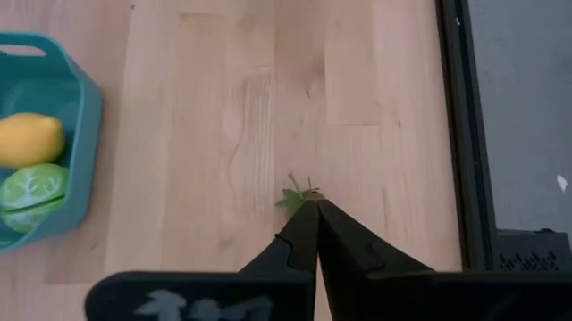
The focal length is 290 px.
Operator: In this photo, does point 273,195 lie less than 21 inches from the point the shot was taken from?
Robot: yes
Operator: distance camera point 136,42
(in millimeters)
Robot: approx. 272 millimeters
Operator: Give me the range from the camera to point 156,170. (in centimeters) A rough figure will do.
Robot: approx. 25 centimeters
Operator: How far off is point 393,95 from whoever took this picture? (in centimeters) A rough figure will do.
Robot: approx. 27 centimeters
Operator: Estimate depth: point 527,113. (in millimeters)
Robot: approx. 974 millimeters
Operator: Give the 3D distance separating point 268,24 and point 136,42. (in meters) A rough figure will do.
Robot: approx. 0.13 meters
